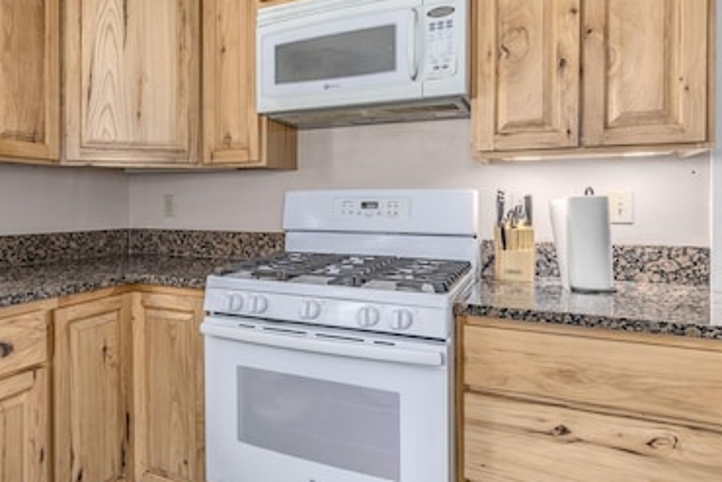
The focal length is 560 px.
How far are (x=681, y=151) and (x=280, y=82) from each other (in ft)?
4.11

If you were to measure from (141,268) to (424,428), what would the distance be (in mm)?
1231

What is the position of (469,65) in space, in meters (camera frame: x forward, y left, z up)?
(1.82, -0.32, 0.55)

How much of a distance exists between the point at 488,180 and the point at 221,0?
1265 mm

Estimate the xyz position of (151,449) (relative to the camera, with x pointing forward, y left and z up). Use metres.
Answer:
(2.02, 0.78, -0.77)

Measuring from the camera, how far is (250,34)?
2134 millimetres

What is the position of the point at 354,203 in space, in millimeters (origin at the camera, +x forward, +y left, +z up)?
(2184, 40, 146)

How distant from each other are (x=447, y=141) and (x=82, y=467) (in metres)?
1.74

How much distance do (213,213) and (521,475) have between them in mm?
1634

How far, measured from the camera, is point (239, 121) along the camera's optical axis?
219 centimetres

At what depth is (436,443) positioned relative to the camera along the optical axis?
157cm

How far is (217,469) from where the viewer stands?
71.5 inches

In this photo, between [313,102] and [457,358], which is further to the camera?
[313,102]

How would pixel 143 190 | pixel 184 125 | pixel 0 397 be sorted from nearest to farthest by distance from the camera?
pixel 0 397 → pixel 184 125 → pixel 143 190

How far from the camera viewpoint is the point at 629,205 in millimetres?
2023

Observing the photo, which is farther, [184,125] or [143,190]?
[143,190]

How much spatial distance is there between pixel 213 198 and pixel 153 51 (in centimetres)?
72

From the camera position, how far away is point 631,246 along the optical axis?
2.03 m

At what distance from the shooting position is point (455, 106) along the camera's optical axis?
199 cm

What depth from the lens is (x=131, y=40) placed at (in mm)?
2070

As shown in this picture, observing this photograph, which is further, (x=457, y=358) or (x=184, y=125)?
(x=184, y=125)

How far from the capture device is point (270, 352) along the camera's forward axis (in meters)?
1.69

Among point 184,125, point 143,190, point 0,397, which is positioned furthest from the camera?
point 143,190
